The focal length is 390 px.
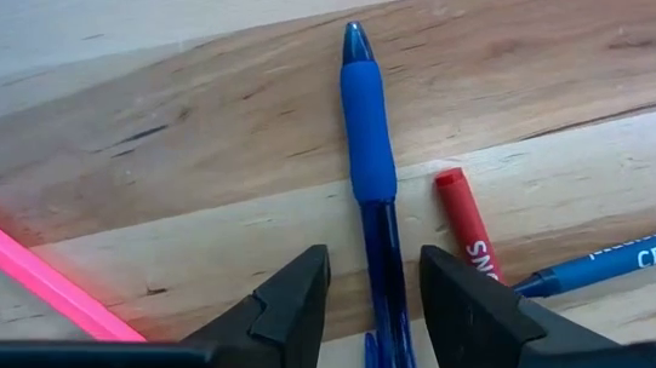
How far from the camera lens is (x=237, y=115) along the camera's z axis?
0.344ft

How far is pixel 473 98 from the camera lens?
0.345ft

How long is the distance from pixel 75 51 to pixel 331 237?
8.2 cm

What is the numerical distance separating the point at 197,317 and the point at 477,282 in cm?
7.5

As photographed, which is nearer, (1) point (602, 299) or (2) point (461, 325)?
(2) point (461, 325)

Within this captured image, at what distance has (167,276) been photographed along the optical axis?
107 mm

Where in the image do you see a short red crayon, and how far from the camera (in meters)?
(468, 223), 0.103 meters

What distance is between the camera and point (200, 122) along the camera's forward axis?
105 mm

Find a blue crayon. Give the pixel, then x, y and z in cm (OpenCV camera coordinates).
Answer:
(643, 254), at (8.6, 1.9, 10.3)

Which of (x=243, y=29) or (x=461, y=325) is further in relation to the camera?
(x=243, y=29)

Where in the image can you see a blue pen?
[369,168]

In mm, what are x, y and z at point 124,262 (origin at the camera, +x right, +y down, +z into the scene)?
(-55, 21, 107)

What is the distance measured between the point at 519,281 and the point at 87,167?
0.12 metres

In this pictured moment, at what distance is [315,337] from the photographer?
8.9 cm

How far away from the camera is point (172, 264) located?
4.22 inches

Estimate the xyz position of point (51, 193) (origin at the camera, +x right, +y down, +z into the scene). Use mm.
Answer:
(-73, 2, 106)

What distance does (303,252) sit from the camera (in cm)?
10.0

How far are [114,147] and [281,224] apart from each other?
48mm

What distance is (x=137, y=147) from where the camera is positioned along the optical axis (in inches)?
4.14

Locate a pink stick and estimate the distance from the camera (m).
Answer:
(35, 277), 0.103 m
